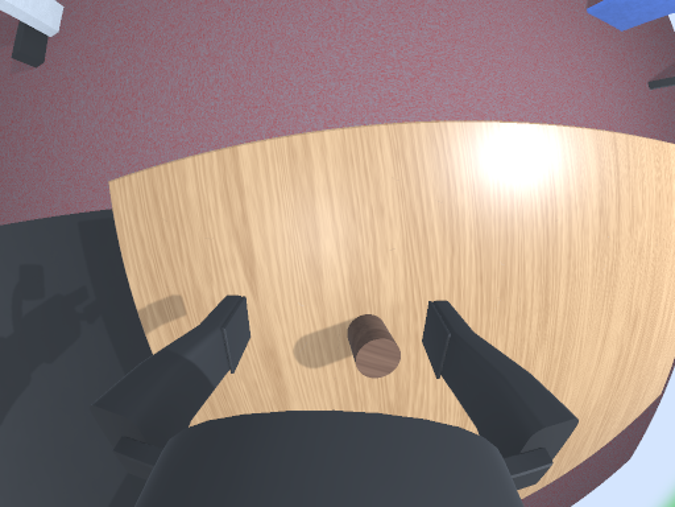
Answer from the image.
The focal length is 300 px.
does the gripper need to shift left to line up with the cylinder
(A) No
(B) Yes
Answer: (A)
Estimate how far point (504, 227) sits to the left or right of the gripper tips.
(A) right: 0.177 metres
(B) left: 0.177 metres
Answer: (A)
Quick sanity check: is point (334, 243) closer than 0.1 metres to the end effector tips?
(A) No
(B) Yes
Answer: (A)
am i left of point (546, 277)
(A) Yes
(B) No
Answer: (A)
